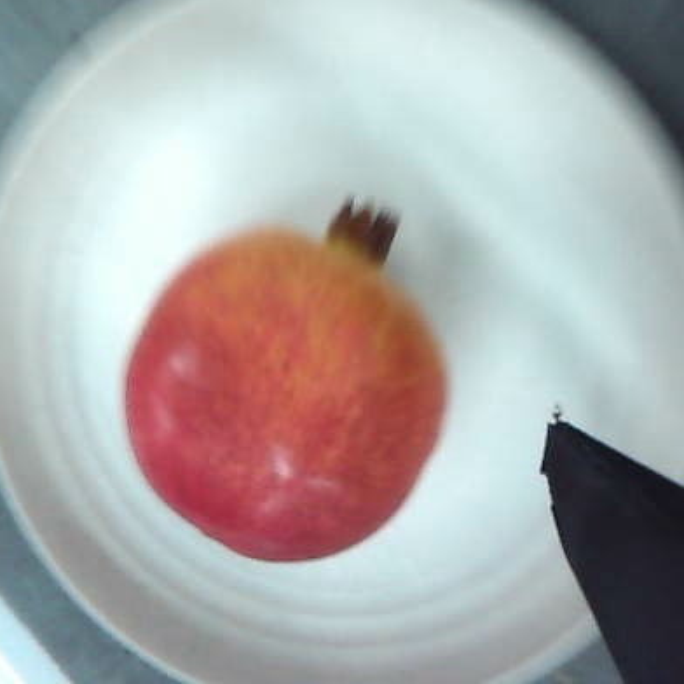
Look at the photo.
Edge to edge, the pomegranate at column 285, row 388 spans 69 mm.
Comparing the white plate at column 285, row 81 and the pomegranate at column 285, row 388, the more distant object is the white plate.
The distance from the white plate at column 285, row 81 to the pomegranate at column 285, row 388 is 97 mm.
